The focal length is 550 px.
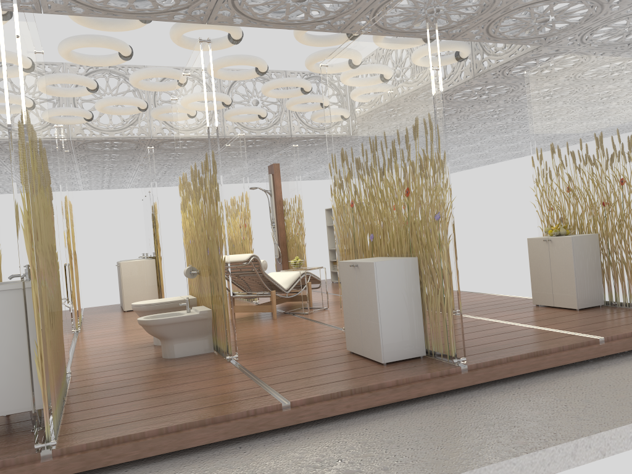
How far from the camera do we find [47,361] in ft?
8.86

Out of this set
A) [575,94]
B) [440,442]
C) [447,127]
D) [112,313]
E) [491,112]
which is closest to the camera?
[440,442]

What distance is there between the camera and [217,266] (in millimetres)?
4431

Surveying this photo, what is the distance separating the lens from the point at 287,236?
1045 cm

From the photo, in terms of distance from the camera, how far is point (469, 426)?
2991 mm

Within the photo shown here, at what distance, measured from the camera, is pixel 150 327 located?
464cm

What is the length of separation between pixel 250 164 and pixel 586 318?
31.1 feet

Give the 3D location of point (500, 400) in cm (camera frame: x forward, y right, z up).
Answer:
(338, 114, -101)

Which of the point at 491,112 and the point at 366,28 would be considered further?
the point at 491,112

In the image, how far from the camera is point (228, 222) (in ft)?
30.9

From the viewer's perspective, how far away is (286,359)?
4.29 metres

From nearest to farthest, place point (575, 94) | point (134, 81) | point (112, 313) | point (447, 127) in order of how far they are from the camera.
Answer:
point (575, 94) < point (134, 81) < point (112, 313) < point (447, 127)

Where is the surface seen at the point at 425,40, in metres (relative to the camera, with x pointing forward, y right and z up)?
(3.66, 0.73, 1.32)

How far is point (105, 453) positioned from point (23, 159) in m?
1.55

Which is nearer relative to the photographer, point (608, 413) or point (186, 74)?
point (608, 413)

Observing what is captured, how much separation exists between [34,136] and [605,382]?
149 inches

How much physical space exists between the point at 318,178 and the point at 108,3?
13763 millimetres

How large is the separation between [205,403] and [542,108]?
4.81m

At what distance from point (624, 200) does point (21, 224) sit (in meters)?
5.03

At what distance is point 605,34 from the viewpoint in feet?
19.0

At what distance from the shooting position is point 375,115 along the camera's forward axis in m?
4.37

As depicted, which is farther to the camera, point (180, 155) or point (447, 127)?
point (447, 127)

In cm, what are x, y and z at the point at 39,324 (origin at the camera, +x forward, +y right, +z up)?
(285, -144, -45)
